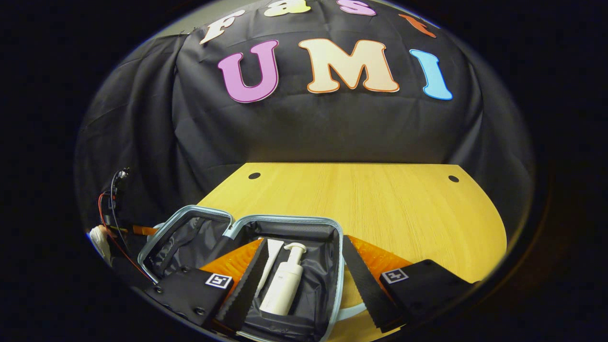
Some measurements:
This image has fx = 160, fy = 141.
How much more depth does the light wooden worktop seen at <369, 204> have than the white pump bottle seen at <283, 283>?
225 mm.
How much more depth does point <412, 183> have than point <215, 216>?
138 mm.
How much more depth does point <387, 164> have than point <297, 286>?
425 mm.
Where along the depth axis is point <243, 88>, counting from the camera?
546 mm.
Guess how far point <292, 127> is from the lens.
614 mm.
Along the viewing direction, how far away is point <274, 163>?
720 mm.
